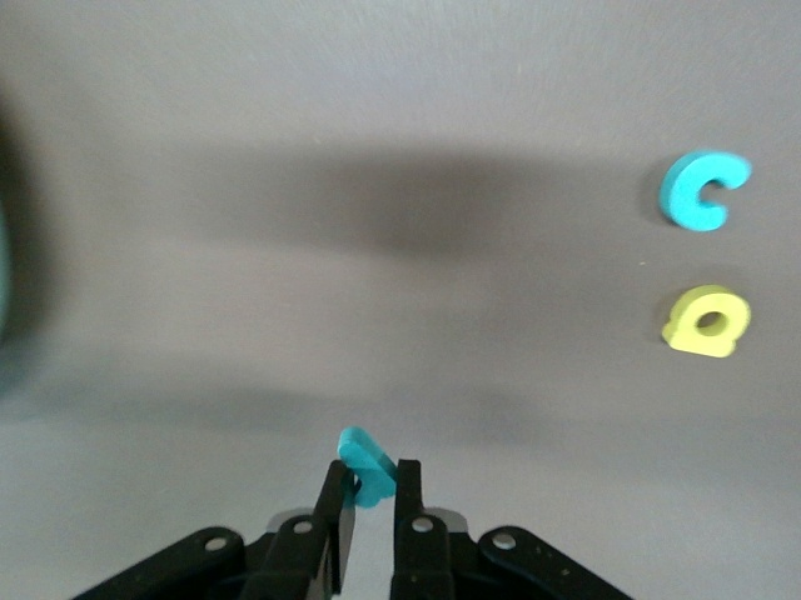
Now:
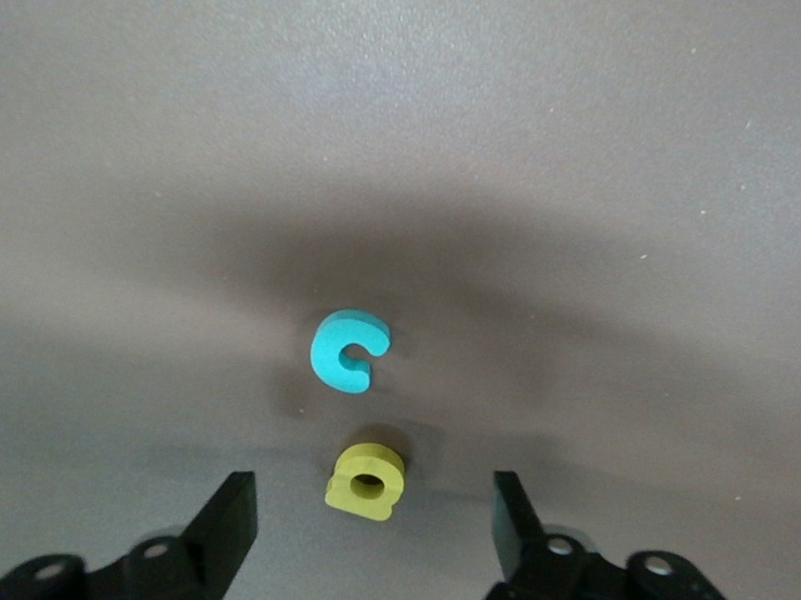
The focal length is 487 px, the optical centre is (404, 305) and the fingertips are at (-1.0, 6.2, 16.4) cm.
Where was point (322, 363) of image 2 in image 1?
[679, 204]
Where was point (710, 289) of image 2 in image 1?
out of view
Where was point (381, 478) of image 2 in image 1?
[725, 313]
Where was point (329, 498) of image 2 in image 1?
[675, 341]
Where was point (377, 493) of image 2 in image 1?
[721, 328]
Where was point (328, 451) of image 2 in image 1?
[667, 299]
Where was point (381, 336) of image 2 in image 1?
[740, 168]
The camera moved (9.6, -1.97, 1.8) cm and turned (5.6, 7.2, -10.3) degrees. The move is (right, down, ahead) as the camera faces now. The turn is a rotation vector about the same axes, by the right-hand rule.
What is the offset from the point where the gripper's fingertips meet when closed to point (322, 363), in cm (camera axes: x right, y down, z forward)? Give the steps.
Same point in image 1: (679, 204)
Lens distortion: small
With the camera's turn undone = (679, 204) rotated by (-5.6, -7.2, 10.3) degrees = (609, 299)
Shift in x = 609 - 322 = 287 px
Pixels from centre = 609 - 404 = 205 px
Depth = (focal length * move right - pixels from centre * move ahead) / shift = (487 * 9.6 - 205 * 1.8) / 287 = (4675.2 - 369) / 287 = 4306.2 / 287 = 15.0 cm
Right of the camera = (x - centre x) * depth / focal length = (322 - 404) * 15.0 / 487 = -2.5 cm
Down from the camera = (y - centre y) * depth / focal length = (363 - 305) * 15.0 / 487 = 1.8 cm
From the fingertips = (right, down, depth) - fingertips = (-2.5, 1.8, 15.0) - (-1.0, 6.2, 16.4) = (-1.5, -4.4, -1.4) cm
Would the fingertips close on that exact spot? no
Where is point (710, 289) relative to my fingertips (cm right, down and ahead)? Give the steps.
Same point in image 1: out of view, so can't triangulate
Depth by eye ≈ 14.9 cm
Right of the camera = (x - centre x) * depth / focal length = (710 - 404) * 14.9 / 487 = 9.4 cm
Down from the camera = (y - centre y) * depth / focal length = (289 - 305) * 14.9 / 487 = -0.5 cm
From the fingertips = (right, down, depth) - fingertips = (9.4, -0.5, 14.9) - (-1.0, 6.2, 16.4) = (10.4, -6.7, -1.5) cm
Would the fingertips close on that exact spot? no
